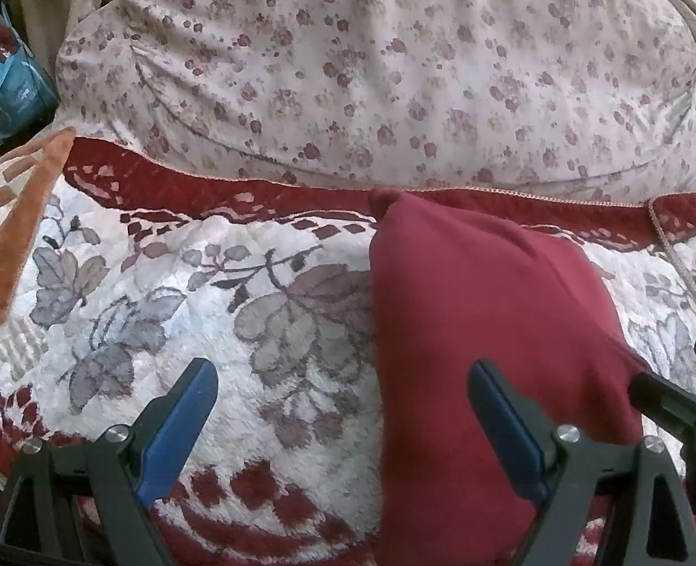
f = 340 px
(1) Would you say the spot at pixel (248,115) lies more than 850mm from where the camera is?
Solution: no
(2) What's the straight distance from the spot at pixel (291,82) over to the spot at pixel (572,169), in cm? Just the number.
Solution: 46.8
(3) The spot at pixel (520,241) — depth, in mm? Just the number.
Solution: 236
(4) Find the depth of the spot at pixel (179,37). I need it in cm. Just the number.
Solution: 43.4
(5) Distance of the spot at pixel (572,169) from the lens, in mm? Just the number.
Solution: 437
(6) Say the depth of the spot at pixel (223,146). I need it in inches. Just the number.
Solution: 18.9
